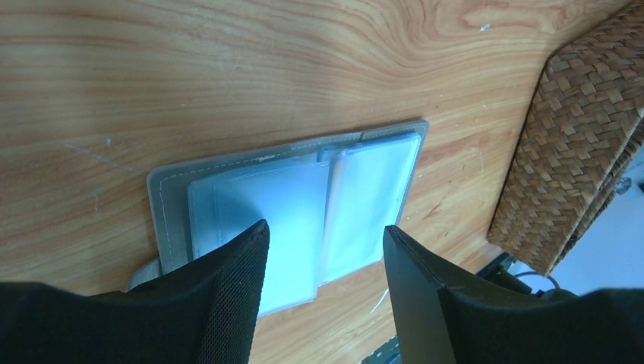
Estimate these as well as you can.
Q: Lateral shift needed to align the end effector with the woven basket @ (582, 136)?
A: right 21.6 cm
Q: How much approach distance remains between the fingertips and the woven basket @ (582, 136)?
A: 13.3 cm
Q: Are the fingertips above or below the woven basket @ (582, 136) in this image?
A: below
